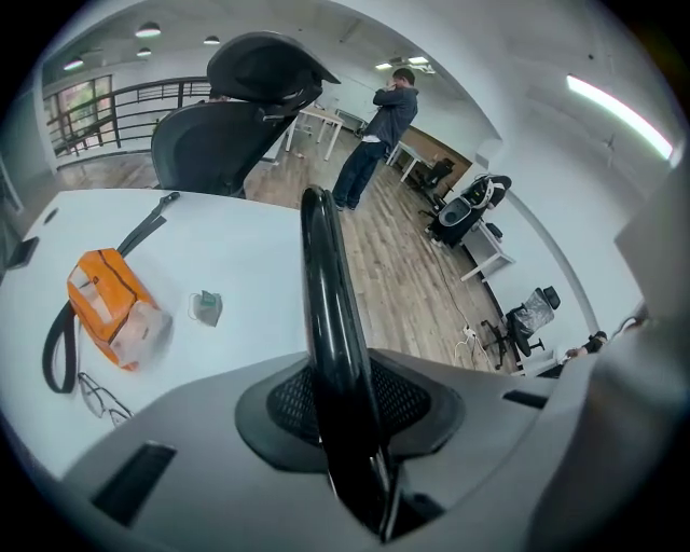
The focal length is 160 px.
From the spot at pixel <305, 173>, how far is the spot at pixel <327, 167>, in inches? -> 22.1 in
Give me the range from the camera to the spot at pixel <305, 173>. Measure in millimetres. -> 2028 mm
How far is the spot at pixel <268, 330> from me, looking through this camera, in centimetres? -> 20.5 cm
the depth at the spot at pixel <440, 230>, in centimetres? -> 224.1 cm
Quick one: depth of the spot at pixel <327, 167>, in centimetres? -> 239.8 cm
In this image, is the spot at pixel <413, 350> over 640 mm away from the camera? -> Yes
